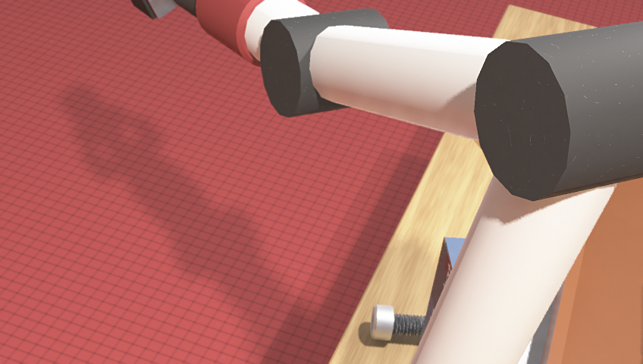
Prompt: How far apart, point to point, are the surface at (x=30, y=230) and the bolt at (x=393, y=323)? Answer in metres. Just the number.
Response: 1.25

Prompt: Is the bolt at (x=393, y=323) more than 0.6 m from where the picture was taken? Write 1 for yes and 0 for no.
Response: 1

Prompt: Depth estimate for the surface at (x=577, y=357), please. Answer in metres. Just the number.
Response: 1.03

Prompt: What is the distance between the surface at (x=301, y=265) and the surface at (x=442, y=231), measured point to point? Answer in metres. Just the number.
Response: 0.98

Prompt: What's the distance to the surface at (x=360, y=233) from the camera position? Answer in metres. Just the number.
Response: 2.22

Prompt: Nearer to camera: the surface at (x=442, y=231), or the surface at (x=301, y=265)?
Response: surface at (x=442, y=231)

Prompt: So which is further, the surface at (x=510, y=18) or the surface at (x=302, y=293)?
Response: surface at (x=302, y=293)

